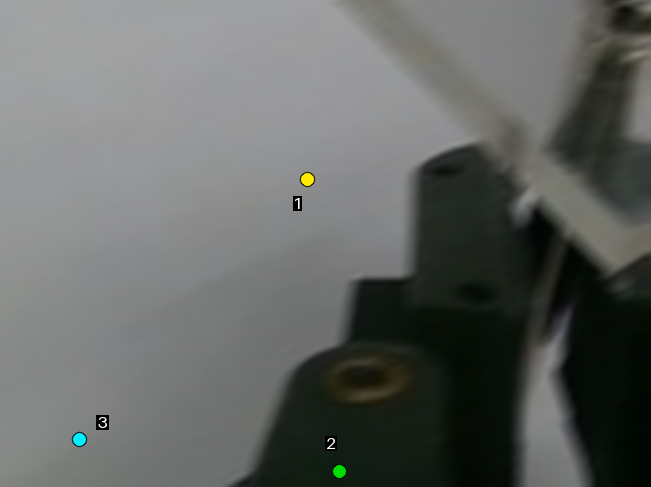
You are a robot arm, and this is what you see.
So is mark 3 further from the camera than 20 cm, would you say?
No.
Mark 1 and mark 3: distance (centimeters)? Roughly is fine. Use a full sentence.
The estimated distance from mark 3 to mark 1 is 4 cm.
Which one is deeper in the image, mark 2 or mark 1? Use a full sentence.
Of the pair mark 1 and mark 2, the one farther out is mark 1.
